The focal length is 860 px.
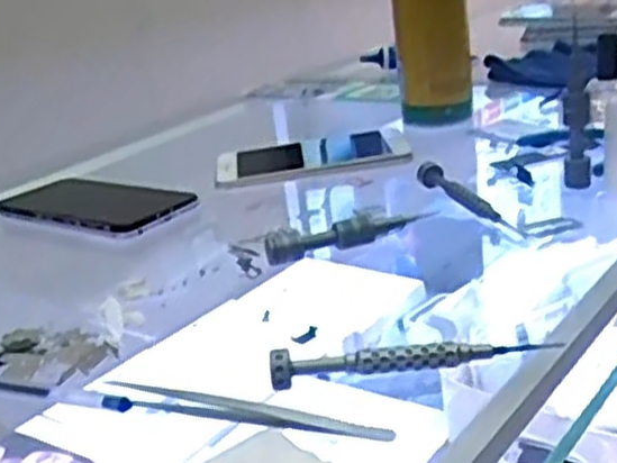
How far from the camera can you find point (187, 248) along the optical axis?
1.839ft

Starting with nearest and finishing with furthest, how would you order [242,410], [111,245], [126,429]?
[242,410] < [111,245] < [126,429]

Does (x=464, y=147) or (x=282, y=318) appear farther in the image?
(x=282, y=318)

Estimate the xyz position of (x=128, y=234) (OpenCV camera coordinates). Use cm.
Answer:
(-12.2, 0.2, 58.9)

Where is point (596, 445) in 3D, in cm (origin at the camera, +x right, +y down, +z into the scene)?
(20.0, 14.9, 58.8)

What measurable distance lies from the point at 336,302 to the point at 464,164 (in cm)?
30.2

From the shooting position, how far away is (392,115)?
85.0 cm

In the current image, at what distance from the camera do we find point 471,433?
353mm

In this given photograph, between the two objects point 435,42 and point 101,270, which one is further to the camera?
point 435,42

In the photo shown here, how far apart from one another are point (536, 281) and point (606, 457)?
0.646 ft

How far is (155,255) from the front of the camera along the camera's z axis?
57.1 centimetres

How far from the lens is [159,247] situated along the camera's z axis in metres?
0.572

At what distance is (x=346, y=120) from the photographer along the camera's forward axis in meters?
0.895

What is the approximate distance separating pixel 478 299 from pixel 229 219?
240mm

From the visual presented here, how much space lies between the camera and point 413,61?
29.09 inches

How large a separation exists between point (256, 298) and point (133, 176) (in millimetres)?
337

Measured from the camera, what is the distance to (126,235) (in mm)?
589

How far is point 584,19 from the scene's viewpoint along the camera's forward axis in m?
1.050

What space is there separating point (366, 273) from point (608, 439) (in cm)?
44.6

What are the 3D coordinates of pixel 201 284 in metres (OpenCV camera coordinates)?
(-0.064, 0.032, 0.518)

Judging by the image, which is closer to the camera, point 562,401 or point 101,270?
point 101,270

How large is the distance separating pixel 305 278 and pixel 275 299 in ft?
0.147

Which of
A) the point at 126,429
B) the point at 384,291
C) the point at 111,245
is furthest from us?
the point at 384,291
